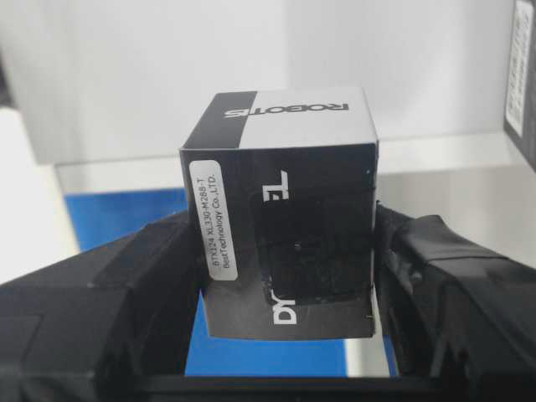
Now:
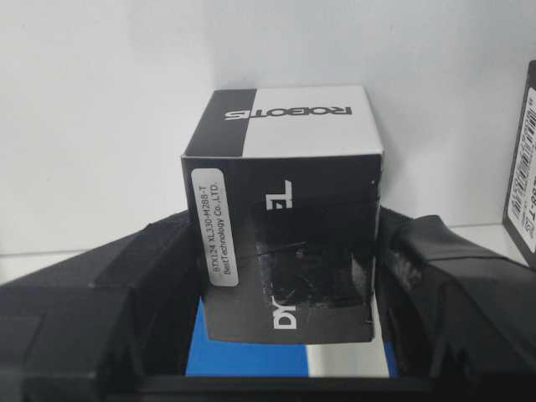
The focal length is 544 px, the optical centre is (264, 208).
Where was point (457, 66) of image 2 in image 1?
out of view
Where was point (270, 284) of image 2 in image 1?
moved
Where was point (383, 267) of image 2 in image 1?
on the gripper
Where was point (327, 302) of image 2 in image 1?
moved
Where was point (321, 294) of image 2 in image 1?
moved
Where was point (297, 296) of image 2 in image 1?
moved
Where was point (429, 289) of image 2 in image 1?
on the gripper
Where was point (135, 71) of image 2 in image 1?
out of view
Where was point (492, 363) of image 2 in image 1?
on the gripper
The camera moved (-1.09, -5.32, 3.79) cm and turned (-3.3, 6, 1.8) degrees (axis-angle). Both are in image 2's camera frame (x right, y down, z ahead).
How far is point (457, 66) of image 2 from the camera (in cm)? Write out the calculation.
Match in image 1: out of view, so can't triangulate
Depth ≈ 16.9 cm
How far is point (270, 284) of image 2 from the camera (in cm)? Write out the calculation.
Match in image 1: it moved, so can't triangulate
Depth ≈ 14.0 cm
